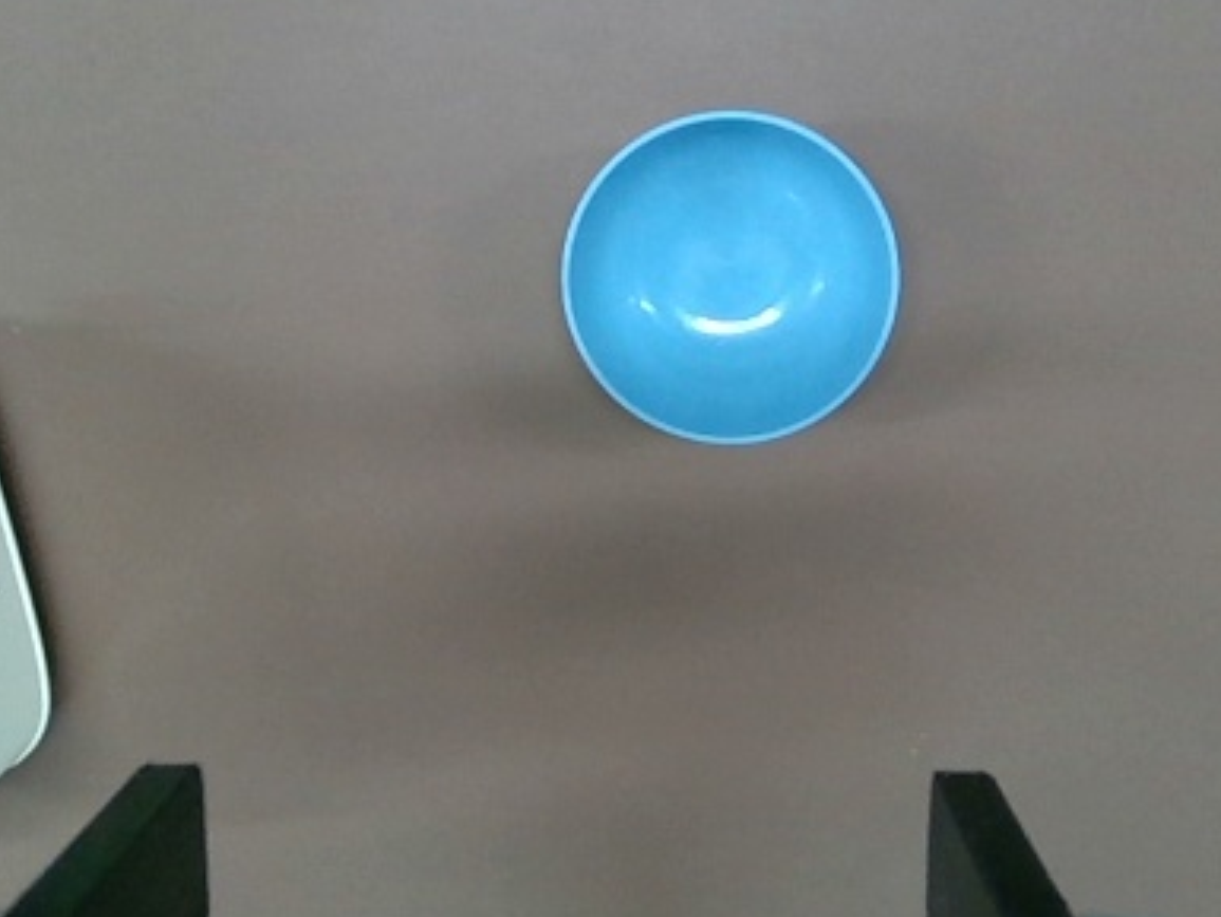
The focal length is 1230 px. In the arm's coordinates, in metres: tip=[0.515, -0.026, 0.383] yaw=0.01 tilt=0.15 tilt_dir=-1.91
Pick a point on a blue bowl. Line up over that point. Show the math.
Blue bowl: at (727, 255)
Where the gripper would land: (668, 284)
Gap right in the picture ≈ 0.025 m
Gap up in the picture ≈ 0.012 m
Picture right, in the arm's axes = (cos(yaw), sin(yaw)) = (cos(0.01), sin(0.01)) = (1.000, 0.010)
Picture up, in the arm's axes = (-sin(yaw), cos(yaw)) = (-0.010, 1.000)
Move = gap right × picture right + gap up × picture up = 0.025 × (1.000, 0.010) + 0.012 × (-0.010, 1.000) = (0.025, 0.012) m
Target = tip + move = (0.515, -0.026) + (0.025, 0.012) = (0.540, -0.014) m
Distance to move = √(0.025² + 0.012²) = 0.028 m
Lined up before the move (within 0.02 m)? 0.028 ≥ 0.02, so no
